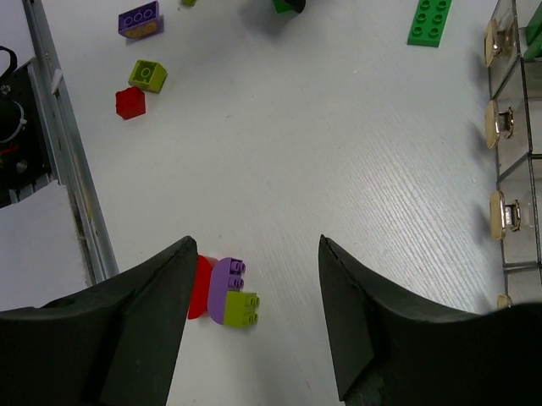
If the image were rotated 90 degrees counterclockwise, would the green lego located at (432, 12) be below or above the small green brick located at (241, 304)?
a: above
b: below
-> a
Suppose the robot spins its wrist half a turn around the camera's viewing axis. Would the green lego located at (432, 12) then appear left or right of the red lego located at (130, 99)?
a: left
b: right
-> a
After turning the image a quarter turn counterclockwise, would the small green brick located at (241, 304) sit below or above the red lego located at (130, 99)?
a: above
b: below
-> a
